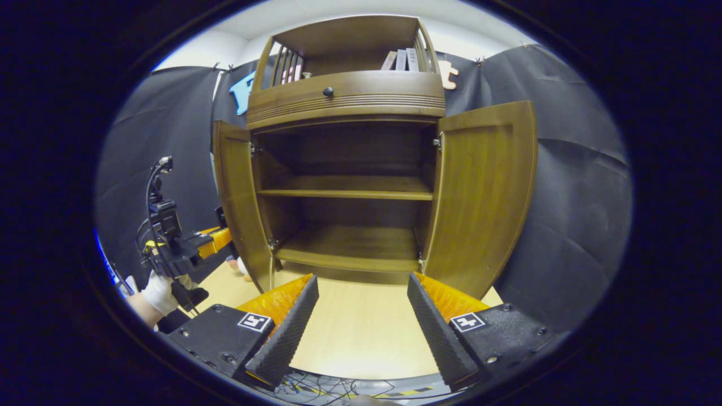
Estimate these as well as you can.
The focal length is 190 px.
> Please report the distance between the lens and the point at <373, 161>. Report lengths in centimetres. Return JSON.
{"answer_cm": 75.8}
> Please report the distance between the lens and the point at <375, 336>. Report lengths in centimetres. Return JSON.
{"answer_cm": 37.4}
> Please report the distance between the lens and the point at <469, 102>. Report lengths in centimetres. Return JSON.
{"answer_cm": 77.3}
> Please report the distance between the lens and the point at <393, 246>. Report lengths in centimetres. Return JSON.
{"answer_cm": 68.4}
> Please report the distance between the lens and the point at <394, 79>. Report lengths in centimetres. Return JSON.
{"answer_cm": 32.9}
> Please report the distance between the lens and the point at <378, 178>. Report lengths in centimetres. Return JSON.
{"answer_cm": 63.9}
